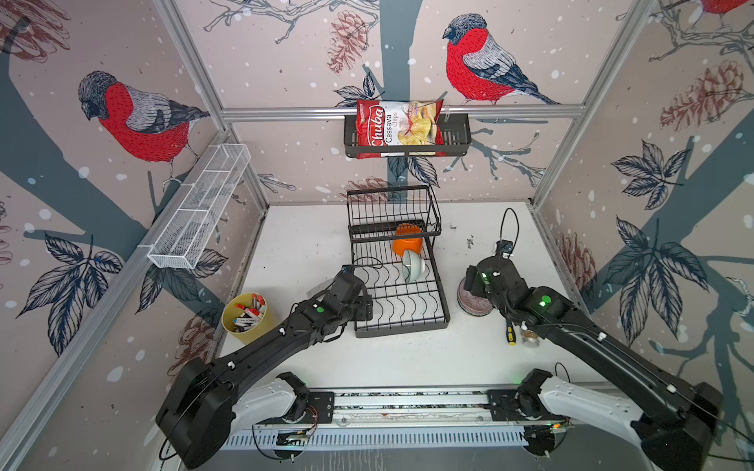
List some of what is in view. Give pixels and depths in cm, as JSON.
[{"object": "red cassava chips bag", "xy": [378, 122], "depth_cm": 88.7}, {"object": "white wire mesh shelf", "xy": [215, 179], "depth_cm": 87.4}]
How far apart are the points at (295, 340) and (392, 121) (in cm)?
67.3
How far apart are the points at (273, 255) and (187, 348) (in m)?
0.38
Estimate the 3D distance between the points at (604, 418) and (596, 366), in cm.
13.2
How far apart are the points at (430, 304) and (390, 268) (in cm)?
18.5
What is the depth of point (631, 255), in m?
0.79
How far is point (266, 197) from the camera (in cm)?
124.8
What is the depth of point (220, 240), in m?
0.97
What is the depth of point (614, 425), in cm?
49.6
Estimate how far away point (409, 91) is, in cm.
93.0
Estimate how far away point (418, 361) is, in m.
0.83
